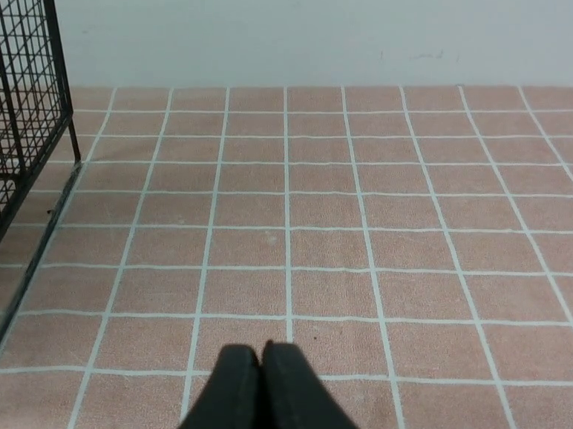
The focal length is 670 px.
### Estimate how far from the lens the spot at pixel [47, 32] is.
The camera is 43.7 cm from the spot at pixel [47, 32].

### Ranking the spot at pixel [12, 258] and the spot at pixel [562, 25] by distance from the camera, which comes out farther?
The spot at pixel [562, 25] is further away.

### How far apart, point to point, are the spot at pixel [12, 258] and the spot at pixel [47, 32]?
15.2 cm or so.

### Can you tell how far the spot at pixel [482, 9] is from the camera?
Looks like 56.1 cm.

